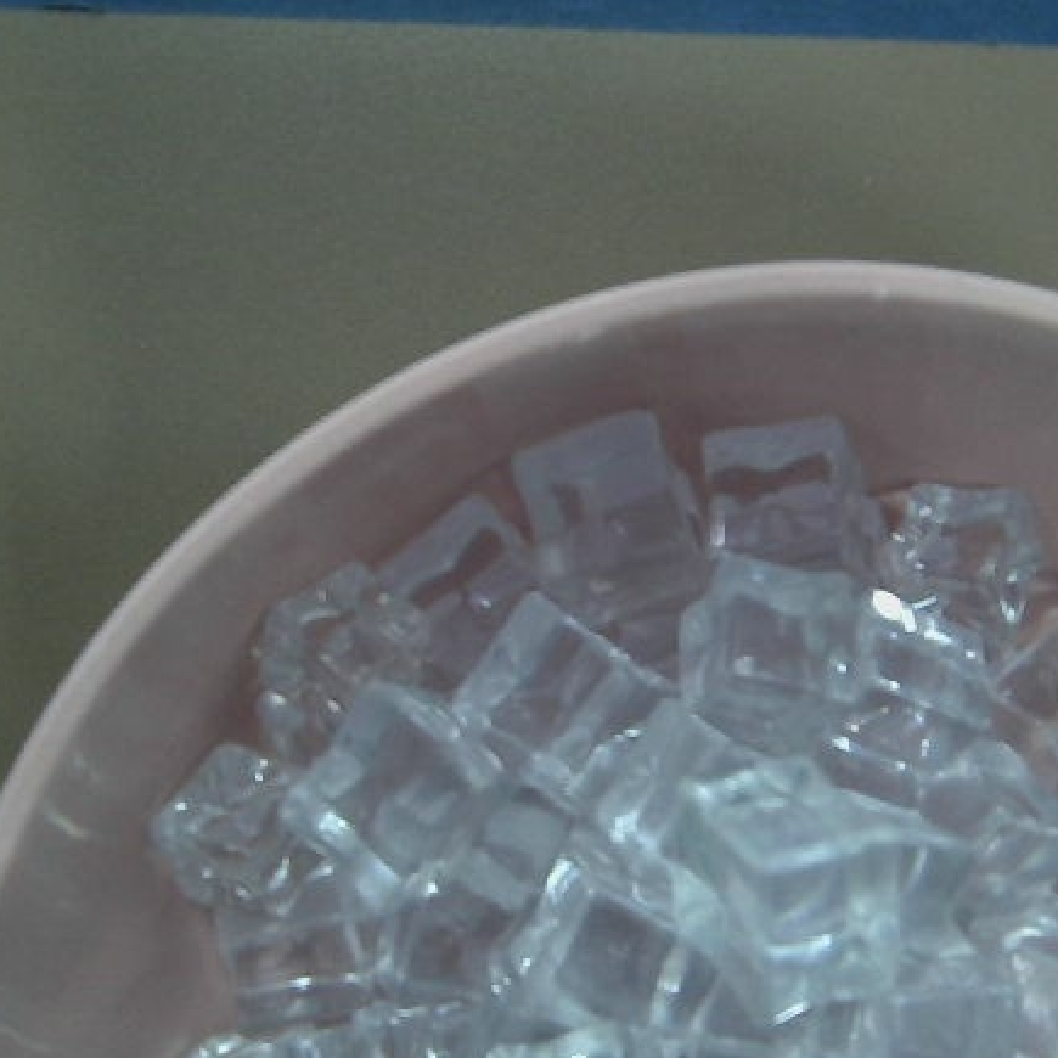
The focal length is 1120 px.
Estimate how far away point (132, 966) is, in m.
0.159
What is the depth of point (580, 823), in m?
0.167
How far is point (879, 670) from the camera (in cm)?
17.2
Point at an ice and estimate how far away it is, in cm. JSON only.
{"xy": [767, 636], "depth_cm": 16.8}
